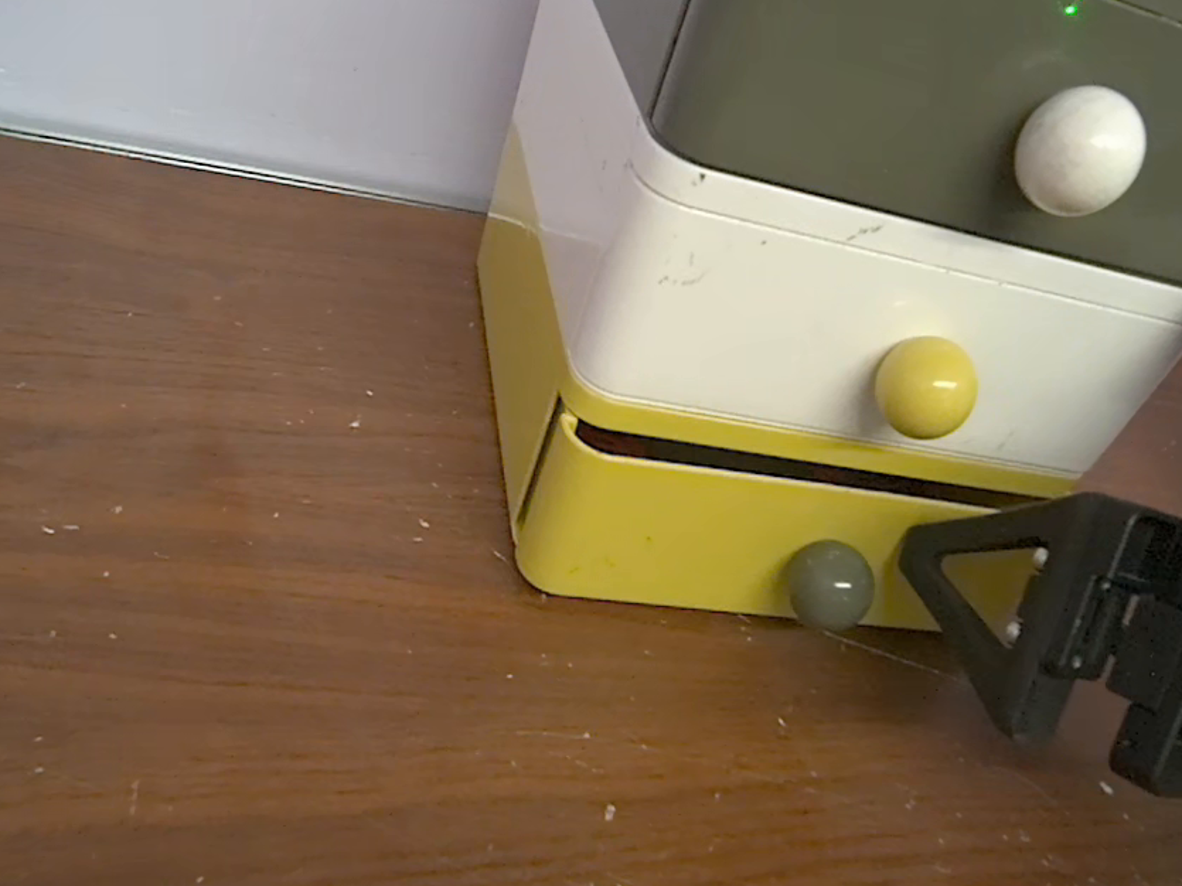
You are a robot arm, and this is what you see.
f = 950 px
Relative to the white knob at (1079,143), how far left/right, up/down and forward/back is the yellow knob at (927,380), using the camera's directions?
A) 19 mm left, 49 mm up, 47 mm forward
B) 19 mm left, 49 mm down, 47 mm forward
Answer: B)
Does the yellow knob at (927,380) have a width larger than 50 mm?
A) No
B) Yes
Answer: A)
